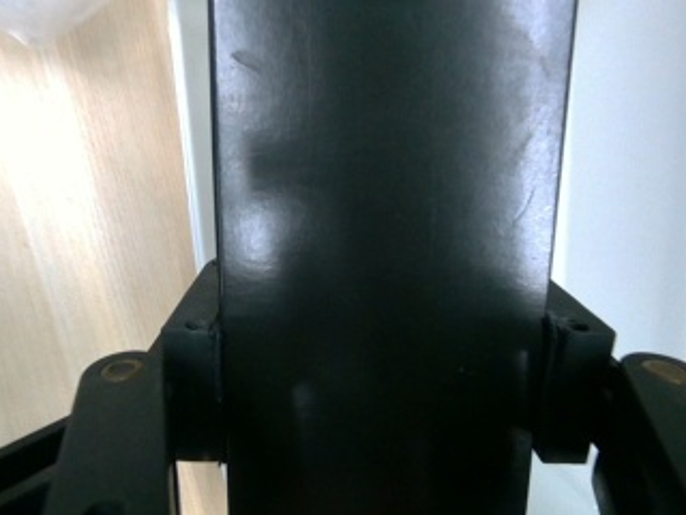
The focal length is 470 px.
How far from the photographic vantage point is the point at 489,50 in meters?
0.070

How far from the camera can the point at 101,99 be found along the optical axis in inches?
8.22

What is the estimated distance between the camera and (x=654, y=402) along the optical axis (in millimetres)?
64

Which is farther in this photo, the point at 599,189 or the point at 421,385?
the point at 599,189

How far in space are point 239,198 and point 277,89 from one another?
1.7cm

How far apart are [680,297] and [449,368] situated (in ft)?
0.930

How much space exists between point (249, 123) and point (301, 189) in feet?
0.041

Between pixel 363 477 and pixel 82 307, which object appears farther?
pixel 82 307

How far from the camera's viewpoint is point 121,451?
5.3 cm

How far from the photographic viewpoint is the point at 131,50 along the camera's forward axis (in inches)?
8.18

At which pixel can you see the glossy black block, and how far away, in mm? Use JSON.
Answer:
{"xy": [391, 162], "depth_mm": 72}

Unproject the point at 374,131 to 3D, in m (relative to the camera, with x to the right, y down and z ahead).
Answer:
(0.005, -0.019, 0.071)

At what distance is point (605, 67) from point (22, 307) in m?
0.320

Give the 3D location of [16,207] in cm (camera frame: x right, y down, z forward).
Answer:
(-15.3, -2.4, 21.0)

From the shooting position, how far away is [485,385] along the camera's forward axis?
79mm

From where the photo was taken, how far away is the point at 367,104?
7.0 centimetres

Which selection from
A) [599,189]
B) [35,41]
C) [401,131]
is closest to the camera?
[401,131]

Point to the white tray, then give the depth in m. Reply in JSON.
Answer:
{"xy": [631, 183], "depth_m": 0.268}

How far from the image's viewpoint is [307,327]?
0.076m
